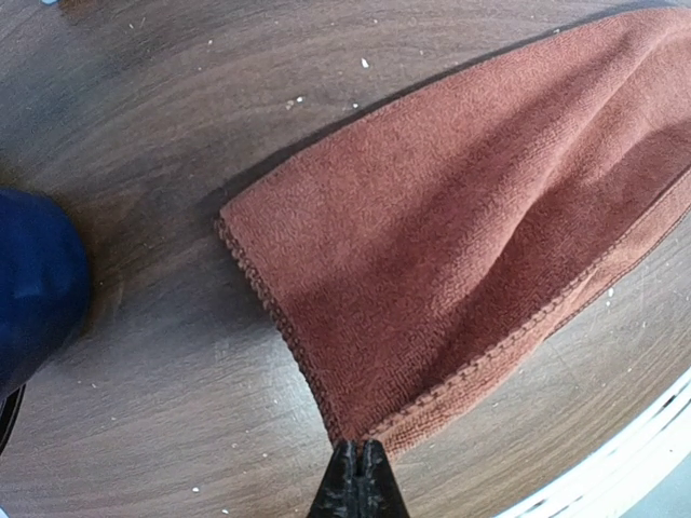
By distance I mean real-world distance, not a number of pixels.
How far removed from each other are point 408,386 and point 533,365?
102 millimetres

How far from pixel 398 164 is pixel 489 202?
42 millimetres

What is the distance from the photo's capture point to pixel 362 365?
12.9 centimetres

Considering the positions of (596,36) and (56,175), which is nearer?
(56,175)

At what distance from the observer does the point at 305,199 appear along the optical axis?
147mm

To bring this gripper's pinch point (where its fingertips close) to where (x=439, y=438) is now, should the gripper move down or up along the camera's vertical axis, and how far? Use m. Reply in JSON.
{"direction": "down", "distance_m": 0.040}

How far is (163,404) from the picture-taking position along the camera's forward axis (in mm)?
155

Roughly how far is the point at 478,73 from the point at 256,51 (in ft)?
0.344

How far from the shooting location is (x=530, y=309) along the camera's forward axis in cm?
14.1

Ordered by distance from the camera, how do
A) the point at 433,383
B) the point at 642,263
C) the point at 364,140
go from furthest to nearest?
the point at 642,263
the point at 364,140
the point at 433,383

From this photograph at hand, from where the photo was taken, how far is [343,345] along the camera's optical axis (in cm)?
13.4

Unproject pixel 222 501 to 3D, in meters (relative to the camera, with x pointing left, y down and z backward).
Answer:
(0.074, 0.131, -0.168)

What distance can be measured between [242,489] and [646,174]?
304 millimetres

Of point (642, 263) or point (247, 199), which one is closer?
point (247, 199)

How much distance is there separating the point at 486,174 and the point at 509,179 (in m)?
0.011

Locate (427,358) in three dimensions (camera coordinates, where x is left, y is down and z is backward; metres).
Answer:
(-0.027, 0.033, -0.129)

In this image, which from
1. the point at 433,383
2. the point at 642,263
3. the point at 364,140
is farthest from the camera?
the point at 642,263

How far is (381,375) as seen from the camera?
127 mm

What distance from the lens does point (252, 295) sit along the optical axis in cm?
15.4

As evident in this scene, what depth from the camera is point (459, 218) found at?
0.481ft

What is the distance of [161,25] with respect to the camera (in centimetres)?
12.7

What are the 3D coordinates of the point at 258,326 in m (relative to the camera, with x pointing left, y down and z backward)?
(0.043, 0.025, -0.156)

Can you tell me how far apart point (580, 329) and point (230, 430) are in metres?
0.203

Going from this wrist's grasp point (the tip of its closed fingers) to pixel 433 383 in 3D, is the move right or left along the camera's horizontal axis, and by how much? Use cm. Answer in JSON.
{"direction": "right", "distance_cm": 2.8}

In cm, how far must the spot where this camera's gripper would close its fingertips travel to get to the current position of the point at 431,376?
4.6

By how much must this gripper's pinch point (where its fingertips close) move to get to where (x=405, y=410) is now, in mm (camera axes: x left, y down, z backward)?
(-17, -2, -30)

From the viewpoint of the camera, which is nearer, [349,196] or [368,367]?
[368,367]
